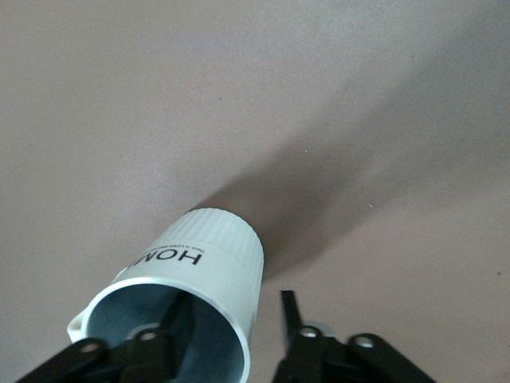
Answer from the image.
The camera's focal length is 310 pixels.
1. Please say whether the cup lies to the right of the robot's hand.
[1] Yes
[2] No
[2] No
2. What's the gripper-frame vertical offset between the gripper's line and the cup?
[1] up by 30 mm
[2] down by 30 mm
[1] up by 30 mm
